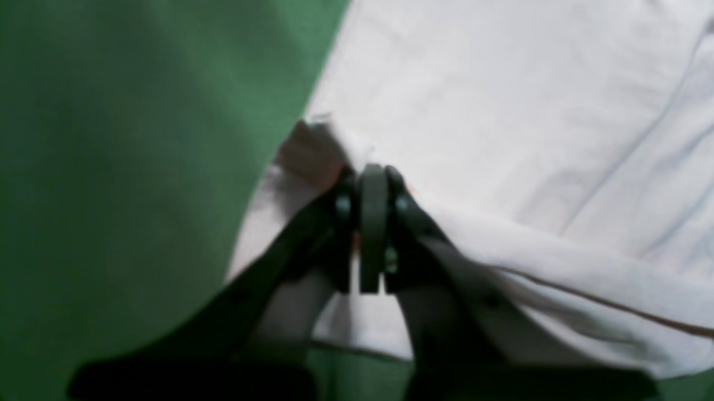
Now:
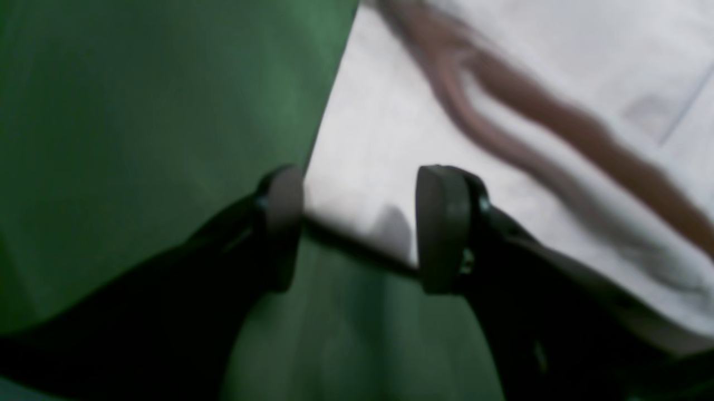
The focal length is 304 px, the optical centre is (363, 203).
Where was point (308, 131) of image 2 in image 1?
[234, 221]
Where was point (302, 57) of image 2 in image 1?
[224, 148]
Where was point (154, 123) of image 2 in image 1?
[68, 226]
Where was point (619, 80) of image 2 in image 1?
[539, 147]
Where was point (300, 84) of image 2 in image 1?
[223, 176]
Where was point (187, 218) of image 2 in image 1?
[109, 318]
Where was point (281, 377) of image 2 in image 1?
out of view
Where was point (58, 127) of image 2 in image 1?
out of view
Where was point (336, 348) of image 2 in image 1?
out of view
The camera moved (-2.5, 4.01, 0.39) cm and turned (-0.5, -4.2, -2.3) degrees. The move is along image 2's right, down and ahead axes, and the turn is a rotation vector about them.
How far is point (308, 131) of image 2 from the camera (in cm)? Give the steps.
Match in image 1: (234, 221)
Lens distortion: small
With the camera's turn undone = (234, 221) rotated by (0.5, 4.2, 2.3) degrees = (259, 213)
Shift in y = 213 - 131 = 82 px
Pixels from centre = 213 - 203 = 10 px
Depth = (focal length * move down - pixels from centre * move ahead) / shift = (304 * 4.01 - 10 * 0.39) / 82 = (1219.04 - 3.9) / 82 = 1215.14 / 82 = 14.8 cm
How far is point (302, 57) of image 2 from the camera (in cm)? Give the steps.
Match in image 1: (224, 148)
Lens distortion: small
With the camera's turn undone = (224, 148) rotated by (0.5, 4.2, 2.3) degrees = (252, 142)
Shift in y = 142 - 57 = 85 px
Pixels from centre = 142 - 203 = -61 px
Depth = (focal length * move down - pixels from centre * move ahead) / shift = (304 * 4.01 - (-61) * 0.39) / 85 = (1219.04 - (-23.79)) / 85 = 1242.83 / 85 = 14.6 cm
